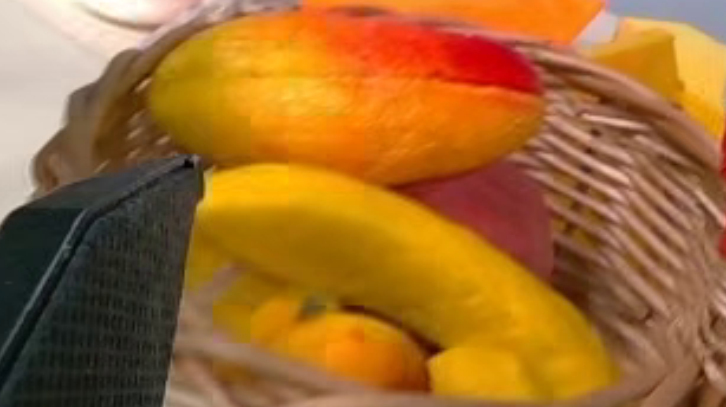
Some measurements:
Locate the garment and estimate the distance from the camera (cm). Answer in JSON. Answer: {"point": null, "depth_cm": null}
For the glossy elongated yellow-to-red mango seen at (346,93), is its width over 9 cm? Answer in JSON. Answer: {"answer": false}
Point to a curved yellow banana, then give the depth in cm. Answer in JSON. Answer: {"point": [393, 273], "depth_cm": 25.7}
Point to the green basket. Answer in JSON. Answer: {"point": null}
